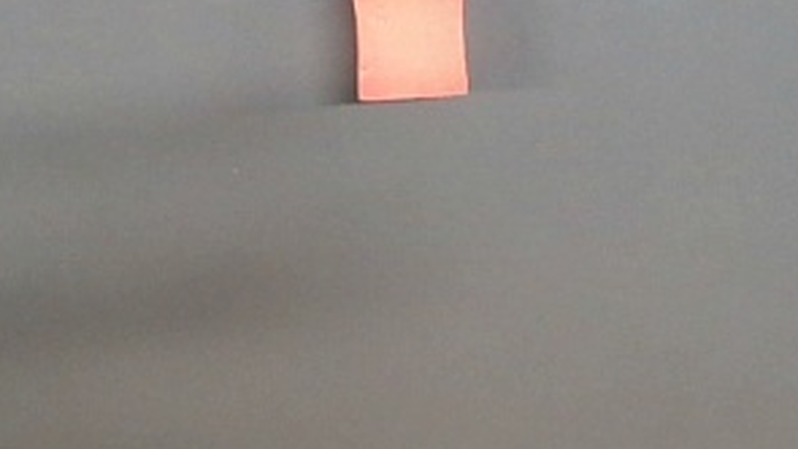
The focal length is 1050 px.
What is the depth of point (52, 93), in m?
0.618
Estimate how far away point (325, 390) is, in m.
0.652
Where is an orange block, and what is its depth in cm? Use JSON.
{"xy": [407, 17], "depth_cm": 59.1}
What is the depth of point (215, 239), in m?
0.635
